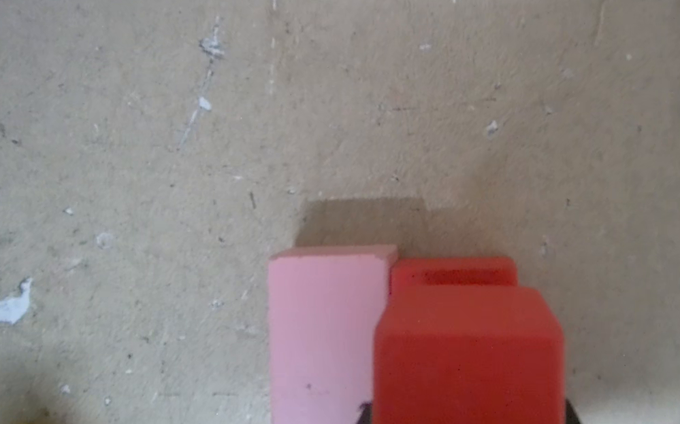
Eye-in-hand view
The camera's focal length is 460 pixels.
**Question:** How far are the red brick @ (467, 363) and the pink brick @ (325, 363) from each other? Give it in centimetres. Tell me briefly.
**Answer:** The estimated distance from the pink brick @ (325, 363) to the red brick @ (467, 363) is 5.3 cm.

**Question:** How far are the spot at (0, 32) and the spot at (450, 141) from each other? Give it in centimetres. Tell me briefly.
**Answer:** The estimated distance from the spot at (450, 141) to the spot at (0, 32) is 12.9 cm.

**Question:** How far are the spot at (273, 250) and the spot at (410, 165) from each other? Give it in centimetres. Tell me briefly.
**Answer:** The estimated distance from the spot at (410, 165) to the spot at (273, 250) is 4.3 cm.

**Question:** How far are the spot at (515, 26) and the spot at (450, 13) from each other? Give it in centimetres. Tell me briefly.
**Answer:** The estimated distance from the spot at (450, 13) to the spot at (515, 26) is 1.8 cm.

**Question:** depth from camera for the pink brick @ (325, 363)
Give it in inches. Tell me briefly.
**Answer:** The pink brick @ (325, 363) appears at a camera distance of 4.6 in.

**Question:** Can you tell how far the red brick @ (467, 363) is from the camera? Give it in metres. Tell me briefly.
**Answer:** In camera coordinates, the red brick @ (467, 363) has a depth of 0.069 m.

